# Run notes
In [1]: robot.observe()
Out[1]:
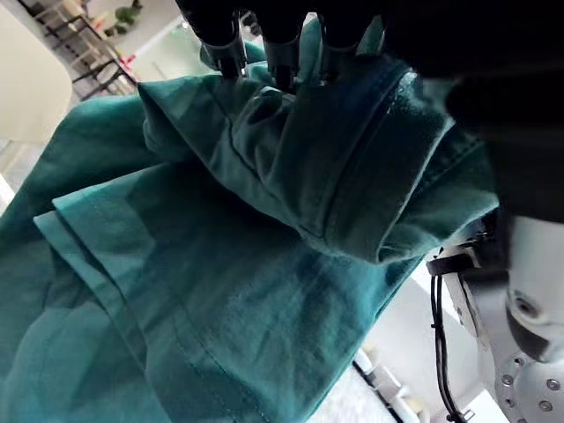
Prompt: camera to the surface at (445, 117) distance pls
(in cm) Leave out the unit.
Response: 8

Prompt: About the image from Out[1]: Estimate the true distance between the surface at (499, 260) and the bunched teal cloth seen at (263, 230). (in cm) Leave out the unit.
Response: 13

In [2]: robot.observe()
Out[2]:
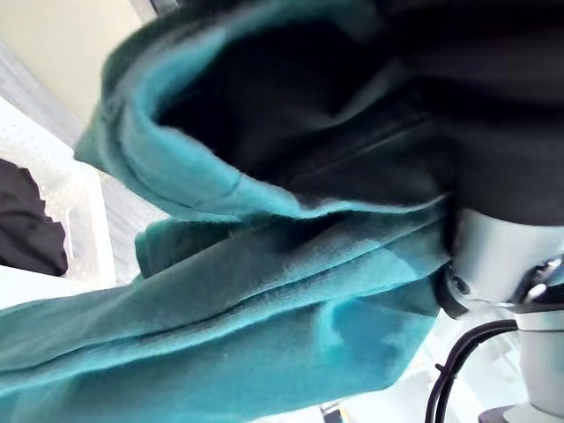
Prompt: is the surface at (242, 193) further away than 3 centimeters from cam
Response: Yes.

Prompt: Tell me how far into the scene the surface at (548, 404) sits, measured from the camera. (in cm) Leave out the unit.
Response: 14

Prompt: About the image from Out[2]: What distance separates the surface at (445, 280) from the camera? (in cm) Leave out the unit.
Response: 9

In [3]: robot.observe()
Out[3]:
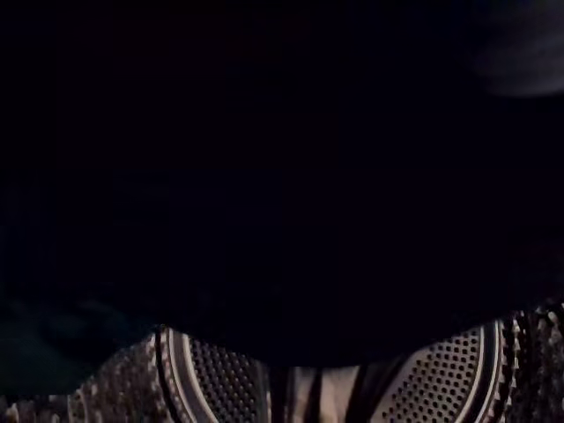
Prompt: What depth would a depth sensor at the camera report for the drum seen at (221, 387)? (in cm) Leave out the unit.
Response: 42

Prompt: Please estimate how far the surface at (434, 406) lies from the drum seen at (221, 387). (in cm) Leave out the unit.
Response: 32

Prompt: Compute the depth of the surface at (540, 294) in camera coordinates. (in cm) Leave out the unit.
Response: 6

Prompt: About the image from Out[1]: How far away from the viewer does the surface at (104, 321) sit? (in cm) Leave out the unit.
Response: 15

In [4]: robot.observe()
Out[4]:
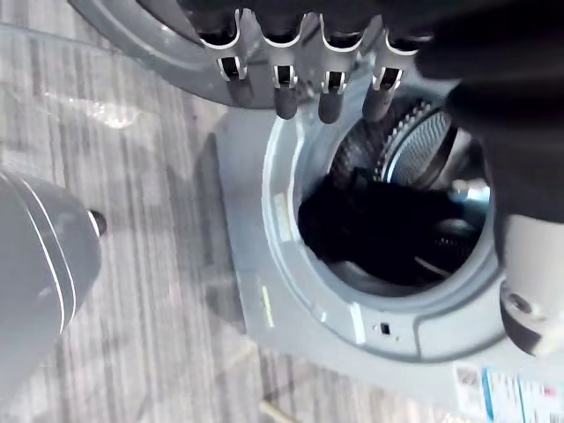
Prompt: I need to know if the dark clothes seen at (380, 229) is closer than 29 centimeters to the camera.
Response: No.

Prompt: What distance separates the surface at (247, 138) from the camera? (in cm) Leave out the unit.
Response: 56

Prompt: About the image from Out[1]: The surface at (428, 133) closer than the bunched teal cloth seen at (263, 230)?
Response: Yes.

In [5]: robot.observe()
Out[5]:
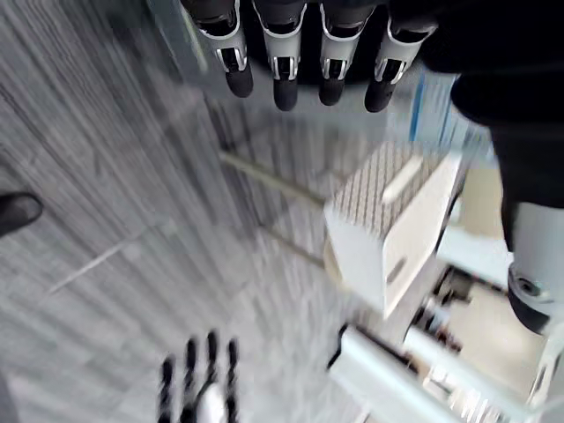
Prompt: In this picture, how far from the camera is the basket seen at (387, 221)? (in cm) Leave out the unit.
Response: 41

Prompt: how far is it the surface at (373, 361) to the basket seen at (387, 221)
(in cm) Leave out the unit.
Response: 221

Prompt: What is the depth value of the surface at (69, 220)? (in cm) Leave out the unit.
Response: 57

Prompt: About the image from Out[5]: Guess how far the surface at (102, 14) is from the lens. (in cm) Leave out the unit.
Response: 48

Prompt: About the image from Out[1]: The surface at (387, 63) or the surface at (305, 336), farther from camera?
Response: surface at (305, 336)

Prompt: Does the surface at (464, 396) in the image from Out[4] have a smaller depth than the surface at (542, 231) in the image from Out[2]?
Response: No.

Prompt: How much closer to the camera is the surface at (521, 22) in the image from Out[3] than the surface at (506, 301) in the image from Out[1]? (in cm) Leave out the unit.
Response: 8

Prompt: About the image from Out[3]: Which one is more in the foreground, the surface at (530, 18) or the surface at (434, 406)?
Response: surface at (530, 18)

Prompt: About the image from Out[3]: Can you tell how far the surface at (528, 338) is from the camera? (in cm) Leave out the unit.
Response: 38

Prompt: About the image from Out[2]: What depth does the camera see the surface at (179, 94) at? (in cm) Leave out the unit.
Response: 6

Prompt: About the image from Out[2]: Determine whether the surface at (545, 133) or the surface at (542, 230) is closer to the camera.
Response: surface at (545, 133)

